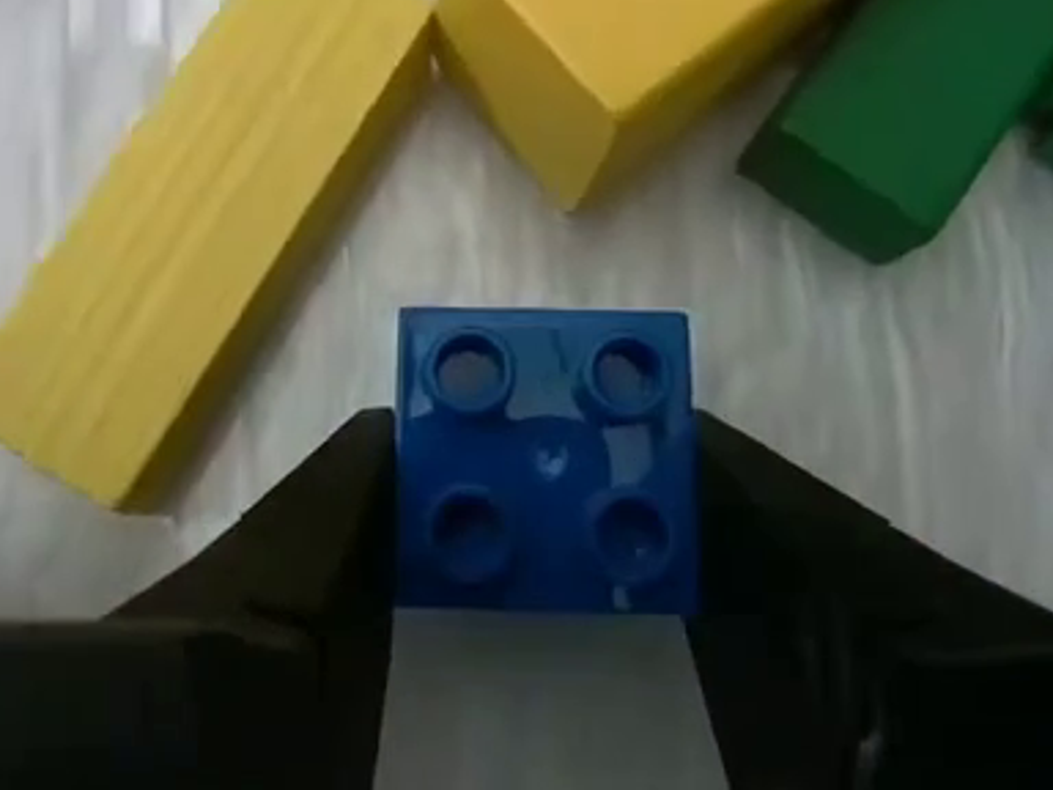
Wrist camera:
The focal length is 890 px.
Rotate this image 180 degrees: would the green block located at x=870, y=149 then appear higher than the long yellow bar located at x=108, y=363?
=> No.
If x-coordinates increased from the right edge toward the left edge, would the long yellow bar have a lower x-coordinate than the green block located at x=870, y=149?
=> No.
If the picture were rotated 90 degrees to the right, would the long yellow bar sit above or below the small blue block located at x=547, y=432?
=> Above.
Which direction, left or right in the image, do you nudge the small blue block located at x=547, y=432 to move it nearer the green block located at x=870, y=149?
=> Right.
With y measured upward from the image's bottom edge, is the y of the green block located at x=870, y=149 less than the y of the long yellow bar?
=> No.
